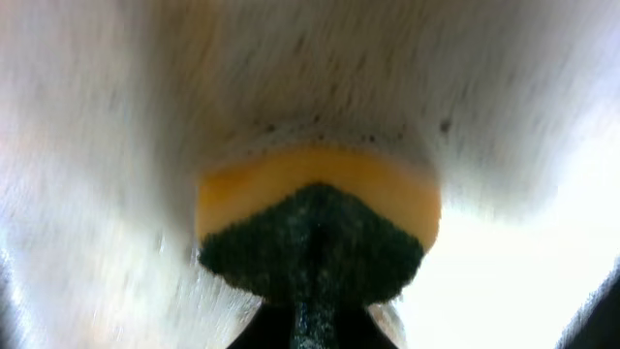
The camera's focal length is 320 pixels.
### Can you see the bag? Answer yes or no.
No

